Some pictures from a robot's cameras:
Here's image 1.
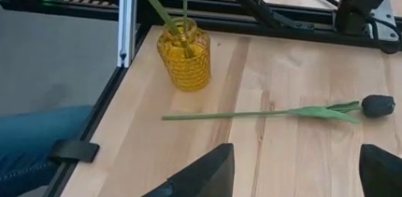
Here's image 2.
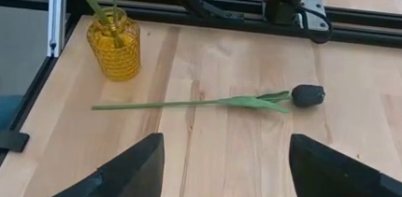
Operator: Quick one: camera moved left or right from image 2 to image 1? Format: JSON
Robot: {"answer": "left"}
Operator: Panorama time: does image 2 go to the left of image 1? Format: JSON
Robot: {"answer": "no"}
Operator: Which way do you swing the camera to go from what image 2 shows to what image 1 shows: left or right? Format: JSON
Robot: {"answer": "left"}
